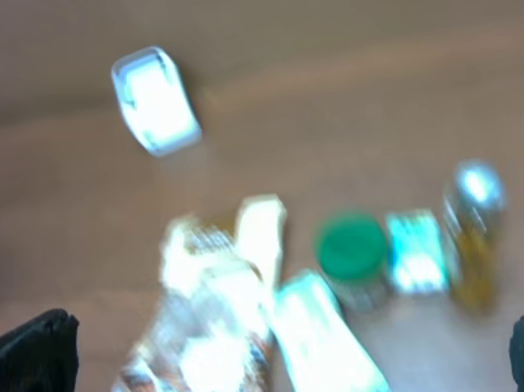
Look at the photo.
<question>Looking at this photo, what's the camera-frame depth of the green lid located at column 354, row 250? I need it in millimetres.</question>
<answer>385 millimetres</answer>
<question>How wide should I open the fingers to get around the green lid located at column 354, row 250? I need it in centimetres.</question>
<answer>6.2 centimetres</answer>
